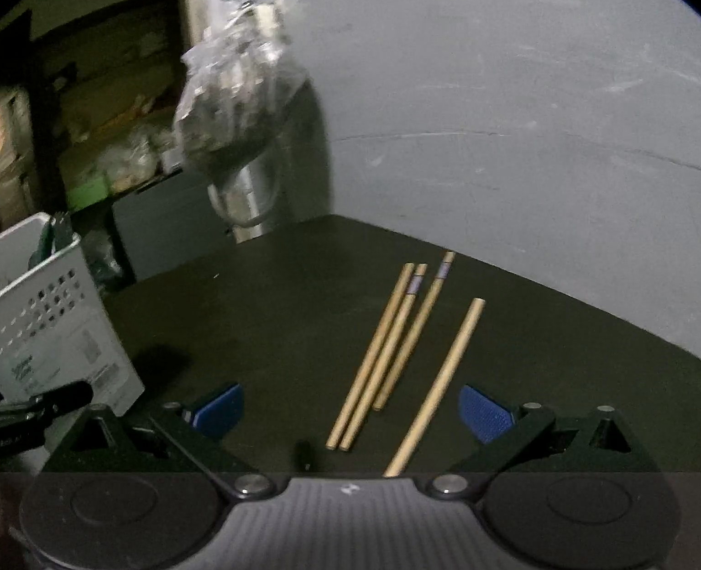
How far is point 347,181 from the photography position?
0.564 meters

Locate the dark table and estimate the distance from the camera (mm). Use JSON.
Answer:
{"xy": [255, 306], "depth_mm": 359}

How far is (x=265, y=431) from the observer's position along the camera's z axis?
0.202 metres

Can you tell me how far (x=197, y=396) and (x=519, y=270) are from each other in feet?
1.083

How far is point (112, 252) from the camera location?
4.678 ft

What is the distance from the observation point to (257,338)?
11.88 inches

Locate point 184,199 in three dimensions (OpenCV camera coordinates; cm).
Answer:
(-57.1, -30.1, 105.3)

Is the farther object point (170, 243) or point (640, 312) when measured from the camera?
point (170, 243)

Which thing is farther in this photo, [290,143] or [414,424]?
[290,143]

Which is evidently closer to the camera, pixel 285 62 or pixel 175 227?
pixel 285 62

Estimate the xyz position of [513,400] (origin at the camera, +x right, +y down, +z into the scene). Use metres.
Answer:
(0.102, 0.071, 0.187)

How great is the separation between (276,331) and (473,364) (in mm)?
176

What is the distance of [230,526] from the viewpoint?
40 millimetres

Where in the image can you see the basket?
(50,315)

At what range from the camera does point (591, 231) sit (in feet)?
0.787

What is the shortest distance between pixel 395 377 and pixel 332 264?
8.68 inches

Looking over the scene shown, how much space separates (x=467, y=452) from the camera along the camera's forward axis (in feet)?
0.537

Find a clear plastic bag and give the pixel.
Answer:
(238,91)

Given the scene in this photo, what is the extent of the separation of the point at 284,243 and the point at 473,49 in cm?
38.5

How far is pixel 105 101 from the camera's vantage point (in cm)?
134.5
